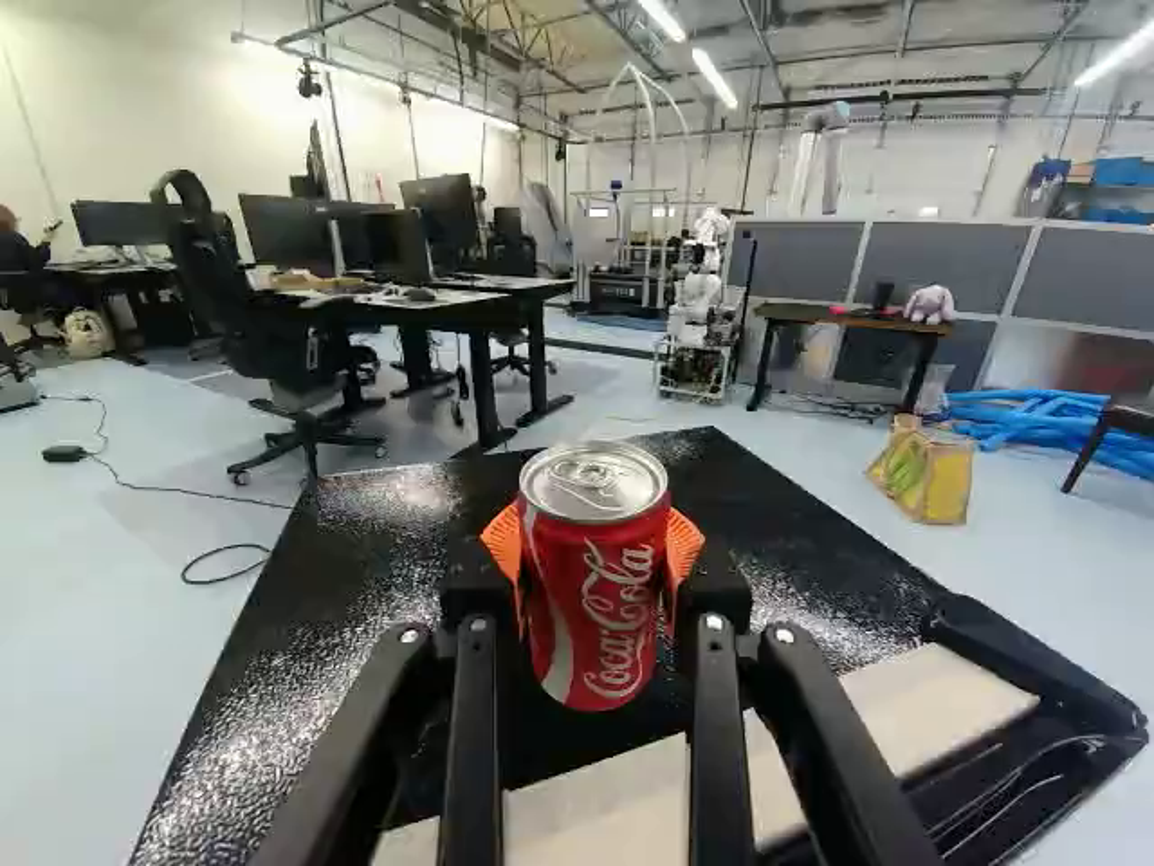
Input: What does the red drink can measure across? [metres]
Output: 0.046
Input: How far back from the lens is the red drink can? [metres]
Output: 0.151
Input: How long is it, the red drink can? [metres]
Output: 0.115
